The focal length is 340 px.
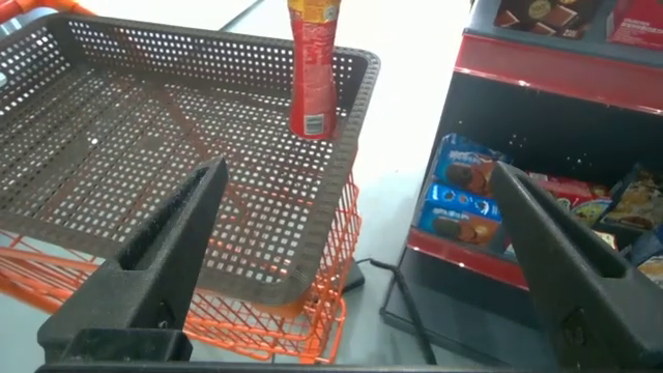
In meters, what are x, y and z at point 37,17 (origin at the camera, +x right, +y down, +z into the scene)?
(-0.445, -0.263, 0.511)

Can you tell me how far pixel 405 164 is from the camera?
52.82 inches

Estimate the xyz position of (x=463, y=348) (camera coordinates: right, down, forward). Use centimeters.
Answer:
(34.5, 41.5, 89.5)

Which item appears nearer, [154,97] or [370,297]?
[154,97]

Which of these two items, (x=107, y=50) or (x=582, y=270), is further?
(x=107, y=50)

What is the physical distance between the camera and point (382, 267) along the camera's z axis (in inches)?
41.30

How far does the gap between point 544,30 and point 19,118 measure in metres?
0.66

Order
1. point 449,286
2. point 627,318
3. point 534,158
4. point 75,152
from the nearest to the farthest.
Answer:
1. point 627,318
2. point 75,152
3. point 534,158
4. point 449,286

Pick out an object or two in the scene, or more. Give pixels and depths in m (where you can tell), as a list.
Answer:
- red yellow-lidded crisp tube [313,73]: 0.357 m
- brown mesh basket [124,154]

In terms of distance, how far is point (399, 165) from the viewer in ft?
4.39

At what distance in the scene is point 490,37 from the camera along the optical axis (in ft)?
1.18

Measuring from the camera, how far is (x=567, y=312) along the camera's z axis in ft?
0.28

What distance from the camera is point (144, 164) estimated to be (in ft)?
1.38

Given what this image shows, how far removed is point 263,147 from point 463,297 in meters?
0.78

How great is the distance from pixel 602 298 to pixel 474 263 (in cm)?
62.9

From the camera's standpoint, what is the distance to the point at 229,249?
351mm

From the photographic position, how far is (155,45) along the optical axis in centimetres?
50.1

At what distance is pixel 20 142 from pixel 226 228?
1.028ft
